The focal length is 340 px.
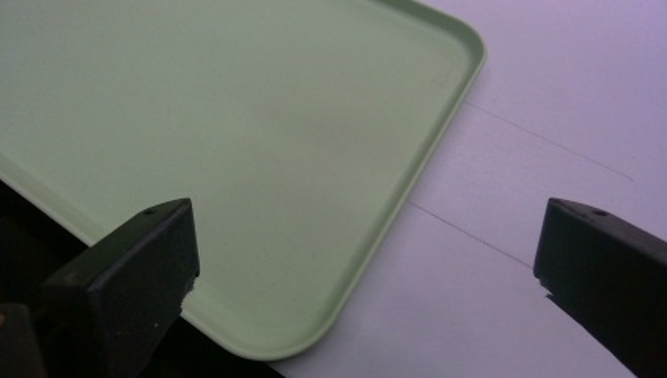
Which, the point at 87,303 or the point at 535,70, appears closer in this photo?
the point at 87,303

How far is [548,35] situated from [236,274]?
298 mm

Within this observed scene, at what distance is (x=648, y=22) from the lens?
0.929 feet

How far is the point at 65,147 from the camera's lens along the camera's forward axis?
0.197 meters

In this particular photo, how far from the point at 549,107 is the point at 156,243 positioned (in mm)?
266

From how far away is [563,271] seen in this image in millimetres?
84

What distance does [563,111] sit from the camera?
0.791 ft

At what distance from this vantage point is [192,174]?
196mm

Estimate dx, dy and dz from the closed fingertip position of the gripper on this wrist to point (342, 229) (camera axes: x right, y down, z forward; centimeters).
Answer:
(-0.4, 1.3, 7.5)

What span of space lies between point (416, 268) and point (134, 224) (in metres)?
0.141

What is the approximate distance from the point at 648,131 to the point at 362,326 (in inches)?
9.50

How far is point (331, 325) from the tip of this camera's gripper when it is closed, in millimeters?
69

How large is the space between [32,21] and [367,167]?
0.863 ft

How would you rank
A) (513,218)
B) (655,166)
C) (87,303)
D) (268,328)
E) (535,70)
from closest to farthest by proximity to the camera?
(87,303), (268,328), (513,218), (655,166), (535,70)

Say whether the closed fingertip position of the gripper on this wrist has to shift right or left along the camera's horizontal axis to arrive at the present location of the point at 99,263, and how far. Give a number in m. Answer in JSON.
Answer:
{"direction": "left", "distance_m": 0.050}

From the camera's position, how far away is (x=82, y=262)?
6.1 cm

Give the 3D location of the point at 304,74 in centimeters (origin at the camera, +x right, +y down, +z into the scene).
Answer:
(-1.9, -8.0, 23.6)

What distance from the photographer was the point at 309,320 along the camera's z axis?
0.164m

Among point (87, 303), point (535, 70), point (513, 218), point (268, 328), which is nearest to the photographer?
point (87, 303)

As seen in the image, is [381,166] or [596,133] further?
[596,133]

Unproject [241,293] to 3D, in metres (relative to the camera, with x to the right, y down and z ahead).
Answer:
(-0.045, 0.051, 0.168)

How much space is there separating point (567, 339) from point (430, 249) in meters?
0.080

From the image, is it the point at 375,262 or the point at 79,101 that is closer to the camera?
the point at 375,262

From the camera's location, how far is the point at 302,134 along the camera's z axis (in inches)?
8.41

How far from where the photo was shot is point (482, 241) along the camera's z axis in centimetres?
19.2

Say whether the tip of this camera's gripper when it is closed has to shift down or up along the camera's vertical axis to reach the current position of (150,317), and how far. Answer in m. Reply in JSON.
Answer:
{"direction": "down", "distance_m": 0.018}

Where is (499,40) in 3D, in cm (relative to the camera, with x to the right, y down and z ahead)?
(13.3, -11.9, 27.0)
